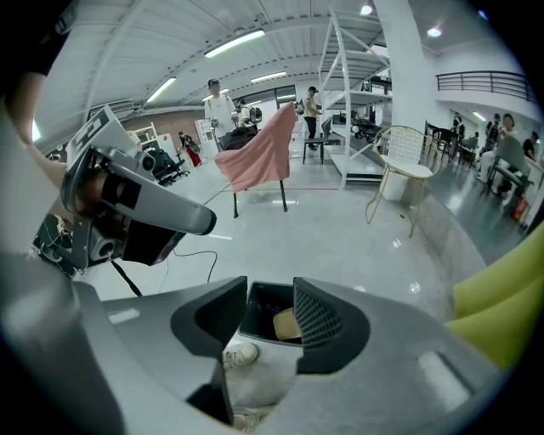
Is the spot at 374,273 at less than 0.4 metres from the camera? no
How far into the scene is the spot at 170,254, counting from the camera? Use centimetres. 97.1
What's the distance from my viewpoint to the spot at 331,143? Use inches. 123.7
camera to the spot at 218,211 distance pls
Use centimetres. 142.6
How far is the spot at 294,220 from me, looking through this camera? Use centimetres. 108.0
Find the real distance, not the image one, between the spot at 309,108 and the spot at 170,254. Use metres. 4.014
